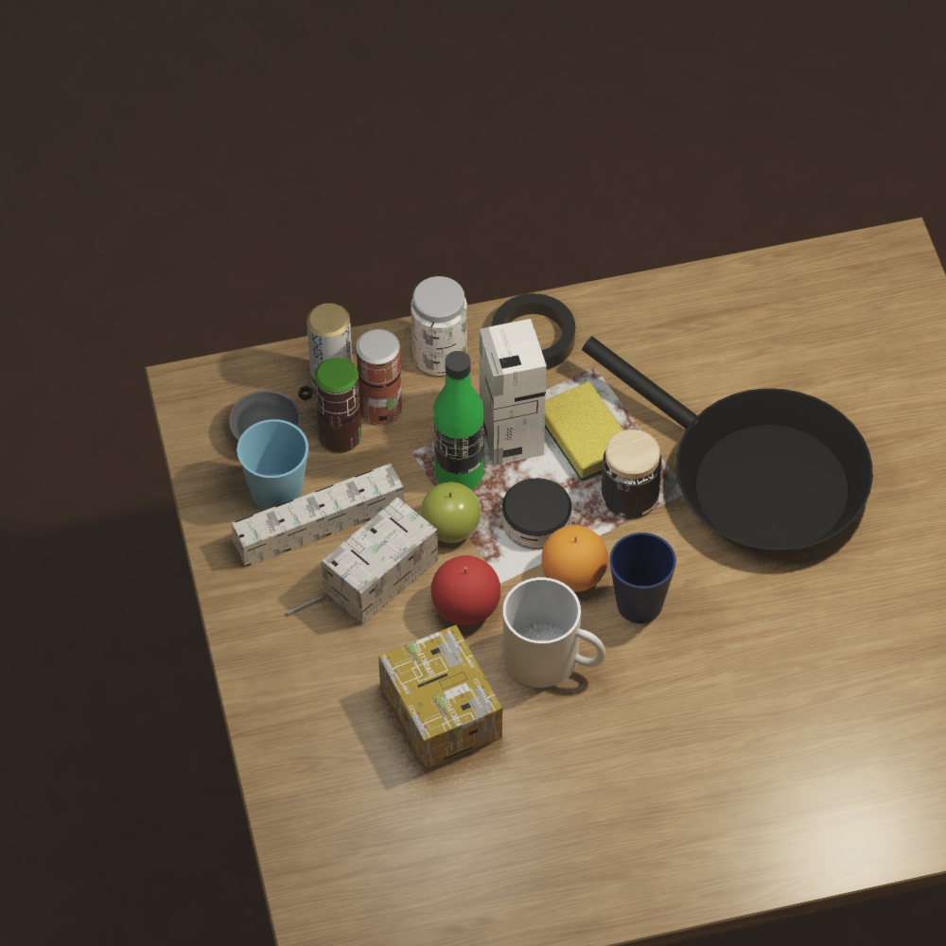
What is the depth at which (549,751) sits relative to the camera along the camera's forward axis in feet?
12.542

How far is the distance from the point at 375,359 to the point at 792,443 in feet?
1.743

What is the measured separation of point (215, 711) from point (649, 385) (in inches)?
42.82

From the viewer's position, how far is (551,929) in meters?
3.693

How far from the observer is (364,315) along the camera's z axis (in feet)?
17.223

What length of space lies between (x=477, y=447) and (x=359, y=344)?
0.632 feet

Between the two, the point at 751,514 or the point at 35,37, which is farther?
the point at 35,37

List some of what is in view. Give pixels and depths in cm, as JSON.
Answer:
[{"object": "bottle", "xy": [459, 426], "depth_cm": 391.5}, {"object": "cup", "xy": [273, 462], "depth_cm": 402.8}]

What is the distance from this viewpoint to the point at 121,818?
4.734 metres

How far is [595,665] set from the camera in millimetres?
3852

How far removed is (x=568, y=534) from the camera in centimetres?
390.8

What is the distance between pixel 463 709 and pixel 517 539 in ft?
0.929

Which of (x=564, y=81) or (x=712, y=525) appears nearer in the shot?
(x=712, y=525)

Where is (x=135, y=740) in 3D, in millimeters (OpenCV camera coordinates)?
(-494, 392, 4808)

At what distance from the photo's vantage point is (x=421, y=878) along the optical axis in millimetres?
3730

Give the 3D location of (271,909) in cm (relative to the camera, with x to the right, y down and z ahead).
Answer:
(-22.7, 49.3, 370.8)

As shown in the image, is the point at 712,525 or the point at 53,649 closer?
the point at 712,525

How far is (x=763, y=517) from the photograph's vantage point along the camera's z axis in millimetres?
4003
